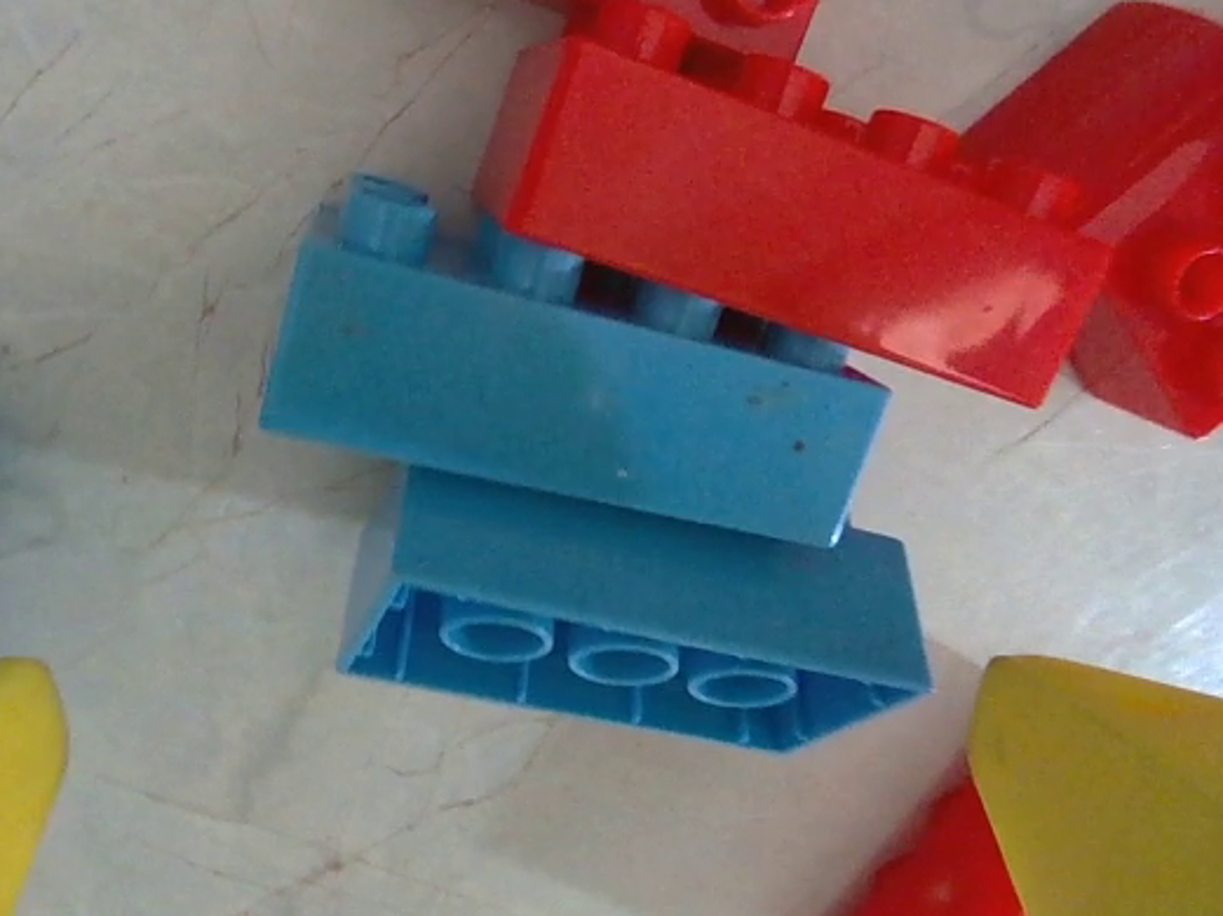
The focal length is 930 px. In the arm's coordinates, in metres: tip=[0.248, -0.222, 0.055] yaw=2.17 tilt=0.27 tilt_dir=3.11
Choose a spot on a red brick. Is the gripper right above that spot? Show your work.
Red brick: at (782, 214)
Going straight down, the gripper lands at: (495, 627)
Offset right in the image ~ 0.027 m
Offset up in the image ~ 0.048 m
Image right, in the arm's axes = (cos(yaw), sin(yaw)) = (cos(2.17), sin(2.17)) = (-0.564, 0.826)
Image up, in the arm's axes = (-sin(yaw), cos(yaw)) = (-0.826, -0.564)
Move = offset right * image right + offset up * image up = 0.027 * (-0.564, 0.826) + 0.048 * (-0.826, -0.564) = (-0.055, -0.005) m
Goal = tip + move = (0.248, -0.222) + (-0.055, -0.005) = (0.193, -0.227) m
Length of the move = sqrt((-0.055)**2 + (-0.005)**2) = 0.055 m
Lined up (within 0.02 m)? 0.055 >= 0.02, so no
